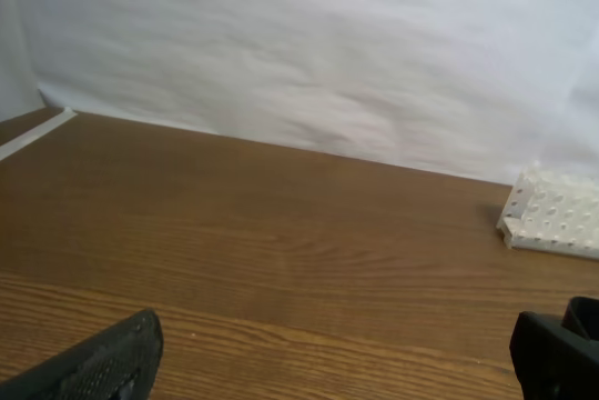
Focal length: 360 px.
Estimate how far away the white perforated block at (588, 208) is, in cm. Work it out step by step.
Physical size ≈ 10.0 cm
Endpoints: (580, 256), (594, 179)
Size in the image = √((594 − 580)² + (256 − 179)²) = 78 px
Distance from the camera = focal length × physical size ÷ size in the image = 360 × 10.0 ÷ 78 = 46.2 cm
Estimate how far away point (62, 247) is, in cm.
35.3
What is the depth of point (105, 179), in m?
0.47
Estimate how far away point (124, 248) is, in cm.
36.4
